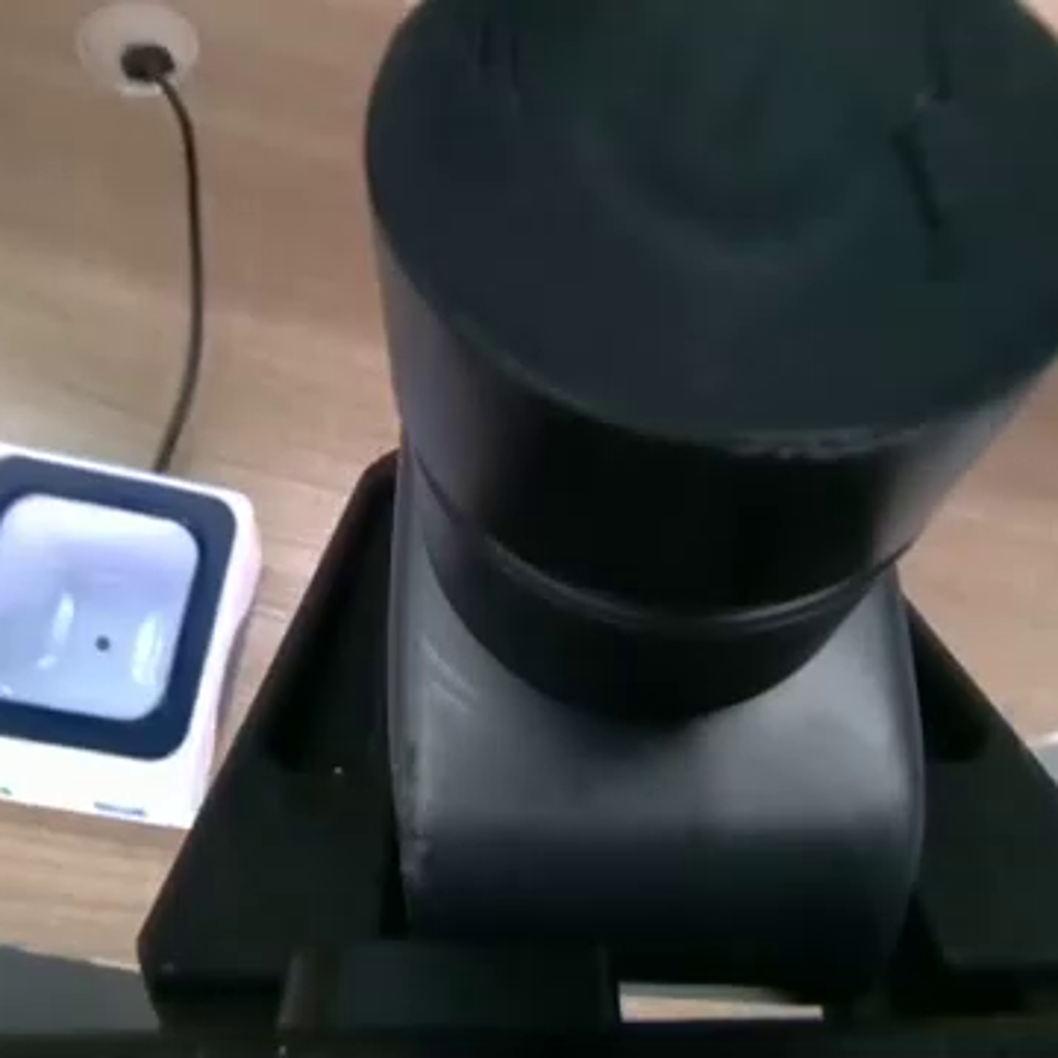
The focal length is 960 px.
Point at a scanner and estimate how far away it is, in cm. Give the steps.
Pixel: (72, 612)
Edge pixels: (35, 803), (115, 469)
Apparent size = √((115 - 35)² + (803 - 469)²) = 343 px
Physical size ≈ 11.8 cm
Distance = focal length × physical size / apparent size = 960 × 11.8 / 343 = 33.0 cm
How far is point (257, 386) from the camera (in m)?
0.427
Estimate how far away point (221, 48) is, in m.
0.484
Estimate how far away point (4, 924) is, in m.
0.332
